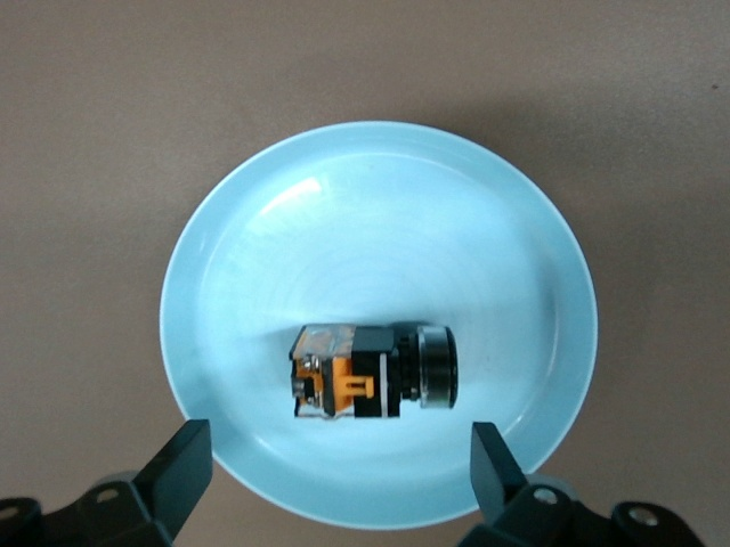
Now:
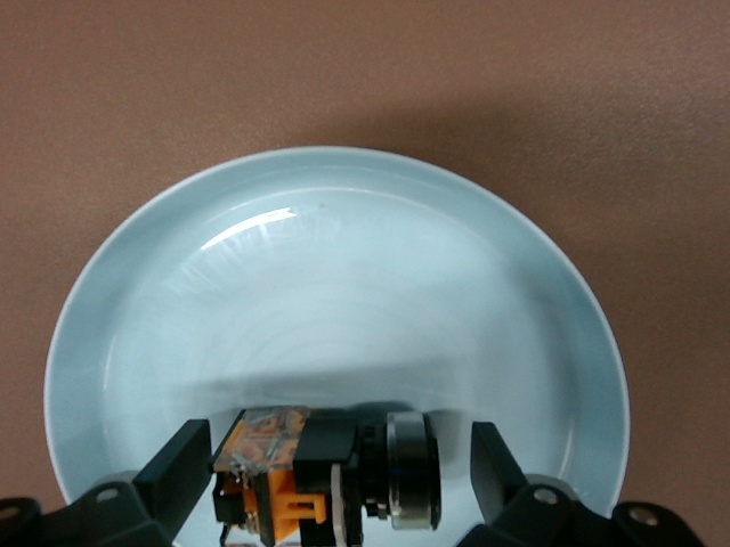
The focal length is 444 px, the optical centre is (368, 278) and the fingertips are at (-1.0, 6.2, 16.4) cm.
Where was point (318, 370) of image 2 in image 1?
[364, 295]
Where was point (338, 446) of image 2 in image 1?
[384, 341]
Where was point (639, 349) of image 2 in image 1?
[612, 282]
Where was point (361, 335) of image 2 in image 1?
[397, 268]
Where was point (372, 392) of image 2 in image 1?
[405, 313]
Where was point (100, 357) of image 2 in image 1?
[197, 282]
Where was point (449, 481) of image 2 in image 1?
[463, 381]
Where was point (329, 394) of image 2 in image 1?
[371, 314]
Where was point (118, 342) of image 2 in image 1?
[209, 271]
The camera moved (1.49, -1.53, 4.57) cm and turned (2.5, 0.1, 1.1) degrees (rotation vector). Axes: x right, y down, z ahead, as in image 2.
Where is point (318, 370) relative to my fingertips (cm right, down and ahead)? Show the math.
In image 1: (364, 295)
Lens distortion: small
With the camera's turn undone = (364, 295) rotated by (-2.5, -0.1, -1.1) degrees = (364, 315)
Disparity in y = 315 - 370 = -55 px
Pixels from centre = 315 - 278 = 37 px
Depth = (focal length * move down - pixels from centre * move ahead) / disparity = (444 * (-1.53) - 37 * 4.57) / (-55) = (-679.32 - 169.09) / (-55) = -848.41 / (-55) = 15.4 cm
Right of the camera = (x - centre x) * depth / focal length = (318 - 368) * 15.4 / 444 = -1.7 cm
Down from the camera = (y - centre y) * depth / focal length = (370 - 278) * 15.4 / 444 = 3.2 cm
Offset = (right, down, depth) - fingertips = (-1.7, 3.2, 15.4) - (-1.0, 6.2, 16.4) = (-0.7, -3.0, -1.0) cm
Between the fingers? no
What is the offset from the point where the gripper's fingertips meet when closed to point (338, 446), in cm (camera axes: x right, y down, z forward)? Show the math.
In image 1: (384, 341)
Lens distortion: small
With the camera's turn undone = (384, 341) rotated by (-2.5, -0.1, -1.1) degrees = (385, 361)
Disparity in y = 361 - 446 = -85 px
Pixels from centre = 361 - 278 = 83 px
Depth = (focal length * move down - pixels from centre * move ahead) / disparity = (444 * (-1.53) - 83 * 4.57) / (-85) = (-679.32 - 379.31) / (-85) = -1058.63 / (-85) = 12.5 cm
Right of the camera = (x - centre x) * depth / focal length = (338 - 368) * 12.5 / 444 = -0.8 cm
Down from the camera = (y - centre y) * depth / focal length = (446 - 278) * 12.5 / 444 = 4.7 cm
Offset = (right, down, depth) - fingertips = (-0.8, 4.7, 12.5) - (-1.0, 6.2, 16.4) = (0.2, -1.5, -3.9) cm
Between the fingers? maybe
